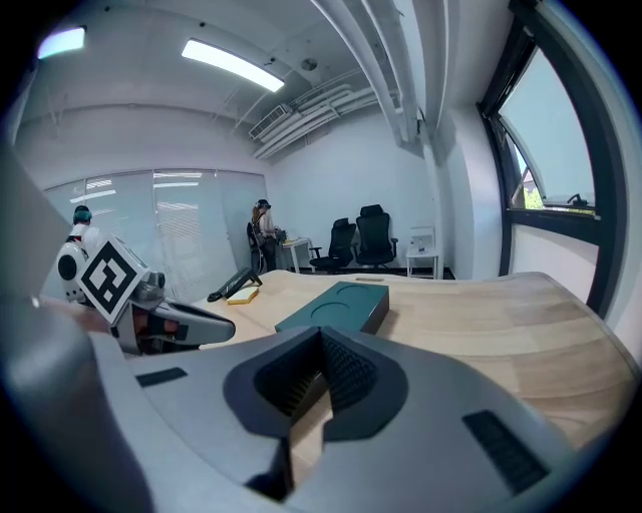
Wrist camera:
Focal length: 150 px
Measured point to point, the spot at (x=311, y=187) and the sleeve near (x=339, y=305) are 2.93 m apart.
Measured point to point, the spot at (x=264, y=249) and the spot at (x=417, y=231) are 2.58 m apart.
Measured point to point, the spot at (x=318, y=173) and the spot at (x=407, y=146) are 1.64 m apart.
Measured point to point, the spot at (x=196, y=277) and the spot at (x=339, y=160) are 3.26 m apart.
Looking at the sleeve near (x=339, y=305) and the spot at (x=196, y=277), the one further back is the spot at (x=196, y=277).
Along the camera's viewing axis, the spot at (x=264, y=249) is 2.67 m out.
Along the camera's viewing axis, the spot at (x=407, y=146) is 1.85 m out.
For the spot at (x=311, y=187) versus the spot at (x=339, y=160), closer to the camera is the spot at (x=339, y=160).
